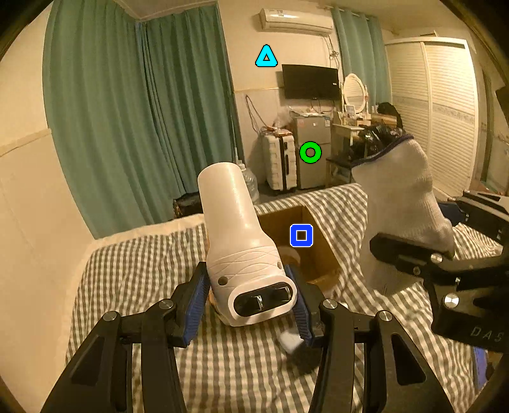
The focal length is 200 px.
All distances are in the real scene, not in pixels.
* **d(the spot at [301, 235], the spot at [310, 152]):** 1.7 metres
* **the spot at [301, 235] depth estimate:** 0.5 metres
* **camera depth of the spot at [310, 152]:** 1.9 metres
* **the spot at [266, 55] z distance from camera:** 1.6 metres
